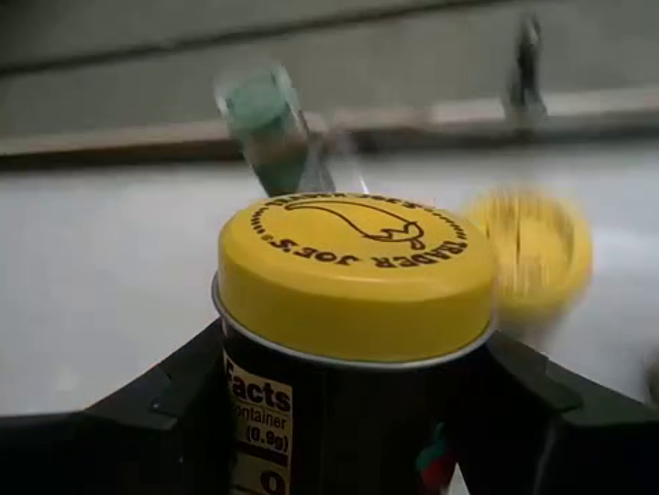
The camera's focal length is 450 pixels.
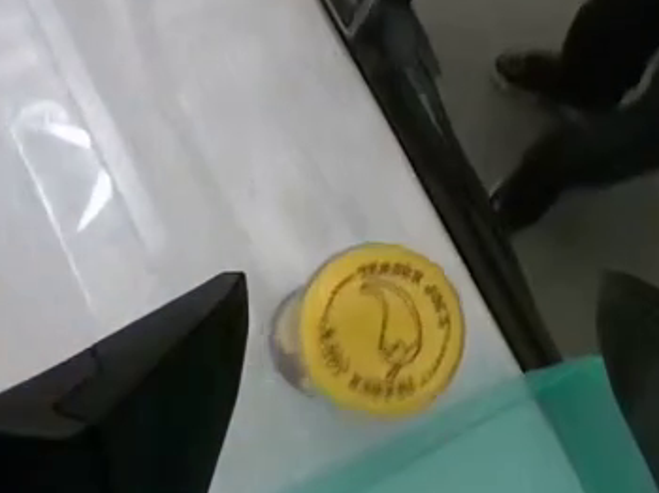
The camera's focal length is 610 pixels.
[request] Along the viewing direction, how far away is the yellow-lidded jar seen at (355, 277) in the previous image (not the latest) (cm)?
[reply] Around 6 cm.
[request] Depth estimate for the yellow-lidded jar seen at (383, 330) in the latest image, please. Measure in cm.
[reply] Approximately 17 cm.
